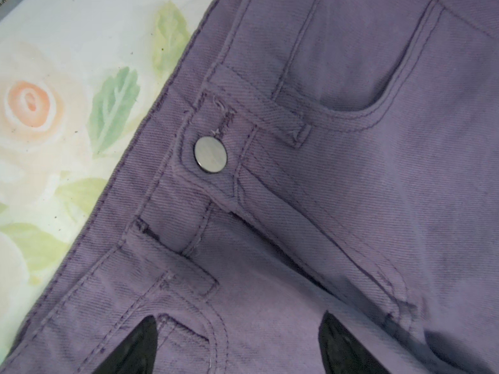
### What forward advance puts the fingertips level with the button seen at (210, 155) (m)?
0.055 m.

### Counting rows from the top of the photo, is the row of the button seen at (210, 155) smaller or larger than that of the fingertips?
Smaller.

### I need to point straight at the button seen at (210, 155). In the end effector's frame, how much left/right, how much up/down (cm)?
Left by 1.7 cm and up by 5.1 cm.

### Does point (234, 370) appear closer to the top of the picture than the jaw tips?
No.

